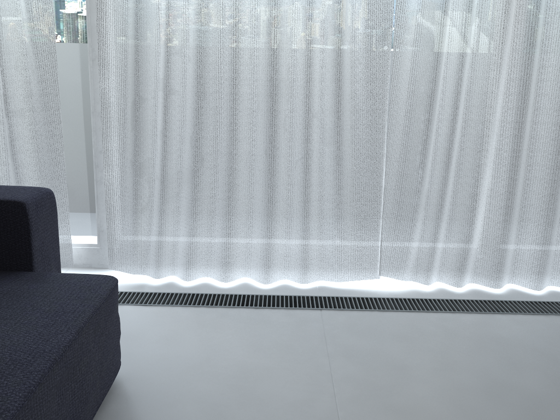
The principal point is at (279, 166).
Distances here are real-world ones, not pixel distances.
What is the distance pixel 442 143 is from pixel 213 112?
35.8 inches

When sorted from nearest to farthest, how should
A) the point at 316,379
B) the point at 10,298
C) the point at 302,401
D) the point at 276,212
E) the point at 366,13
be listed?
1. the point at 10,298
2. the point at 302,401
3. the point at 316,379
4. the point at 366,13
5. the point at 276,212

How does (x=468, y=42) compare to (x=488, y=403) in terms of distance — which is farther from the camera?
(x=468, y=42)

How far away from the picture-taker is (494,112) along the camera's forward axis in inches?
72.6

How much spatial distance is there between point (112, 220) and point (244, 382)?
36.3 inches

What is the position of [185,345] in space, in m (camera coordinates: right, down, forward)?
(-0.30, 0.57, 1.54)

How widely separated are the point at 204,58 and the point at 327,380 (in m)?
1.18

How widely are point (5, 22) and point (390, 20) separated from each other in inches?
57.5

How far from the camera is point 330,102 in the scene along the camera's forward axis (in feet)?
6.11

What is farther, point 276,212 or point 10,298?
point 276,212

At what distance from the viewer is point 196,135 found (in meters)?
1.86

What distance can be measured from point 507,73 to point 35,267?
5.81 feet

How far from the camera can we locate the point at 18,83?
190cm

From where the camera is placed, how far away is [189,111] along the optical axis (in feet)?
6.19

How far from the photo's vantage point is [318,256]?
78.8 inches

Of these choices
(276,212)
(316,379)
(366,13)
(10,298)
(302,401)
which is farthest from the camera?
(276,212)

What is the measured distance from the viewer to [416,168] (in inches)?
74.4

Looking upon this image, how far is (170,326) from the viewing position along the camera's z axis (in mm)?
1651

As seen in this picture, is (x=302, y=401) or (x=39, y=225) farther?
(x=39, y=225)

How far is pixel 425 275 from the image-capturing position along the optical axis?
1985 mm

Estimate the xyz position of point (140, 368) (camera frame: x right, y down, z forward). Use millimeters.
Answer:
(-409, 590, 1415)

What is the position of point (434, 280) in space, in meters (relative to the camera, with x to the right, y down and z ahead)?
(0.65, 0.48, 2.02)

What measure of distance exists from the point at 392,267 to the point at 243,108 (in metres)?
0.89
